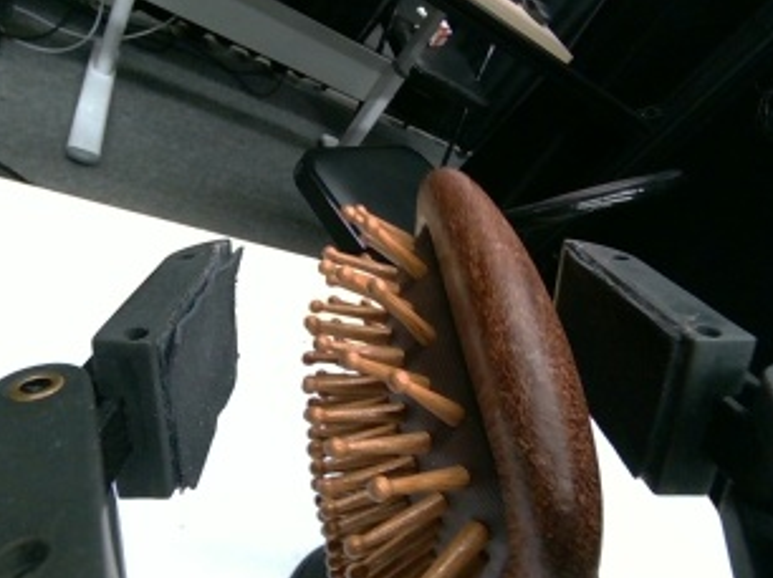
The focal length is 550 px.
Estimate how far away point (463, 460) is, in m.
0.065
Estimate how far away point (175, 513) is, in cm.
23.4
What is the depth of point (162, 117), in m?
1.506
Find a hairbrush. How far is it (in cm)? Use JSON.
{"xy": [453, 450], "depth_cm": 6.7}
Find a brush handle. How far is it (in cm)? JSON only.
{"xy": [516, 349], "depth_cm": 6.1}
